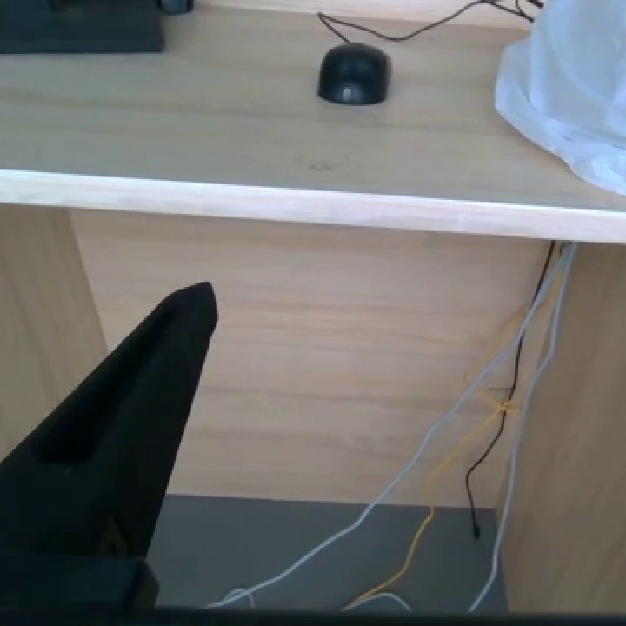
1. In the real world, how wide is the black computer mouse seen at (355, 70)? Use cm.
Close to 5.1 cm.
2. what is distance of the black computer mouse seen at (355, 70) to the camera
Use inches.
Close to 16.1 in.
